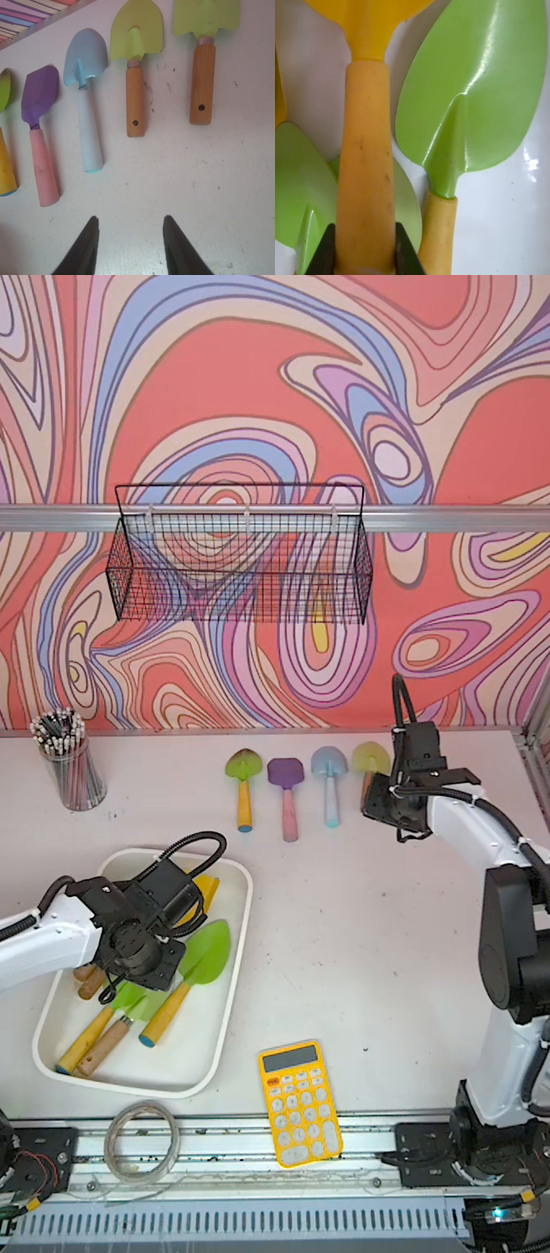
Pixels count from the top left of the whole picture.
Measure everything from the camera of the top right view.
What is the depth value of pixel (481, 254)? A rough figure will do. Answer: 15 cm
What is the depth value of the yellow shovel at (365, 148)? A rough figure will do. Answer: 7 cm
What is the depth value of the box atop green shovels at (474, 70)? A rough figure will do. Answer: 10 cm
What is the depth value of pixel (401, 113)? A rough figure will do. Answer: 11 cm
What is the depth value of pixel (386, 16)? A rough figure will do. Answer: 8 cm
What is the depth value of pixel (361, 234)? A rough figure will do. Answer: 6 cm
